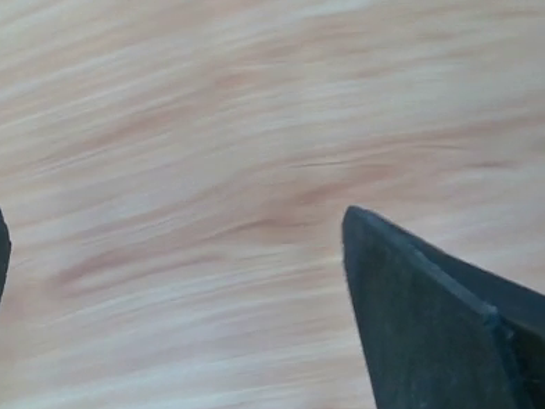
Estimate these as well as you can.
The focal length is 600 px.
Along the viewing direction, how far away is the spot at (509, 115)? I'd say 334 millimetres.
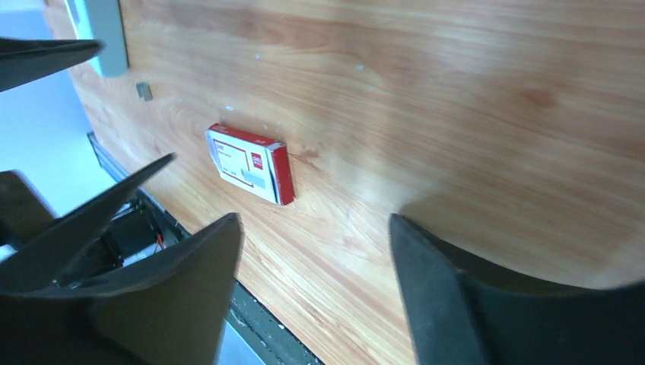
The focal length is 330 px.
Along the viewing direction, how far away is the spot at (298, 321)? I'd say 286 millimetres.
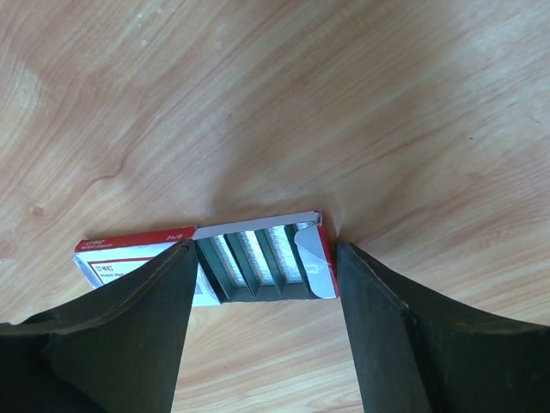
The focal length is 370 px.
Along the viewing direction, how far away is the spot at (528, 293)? I'd say 141 millimetres.
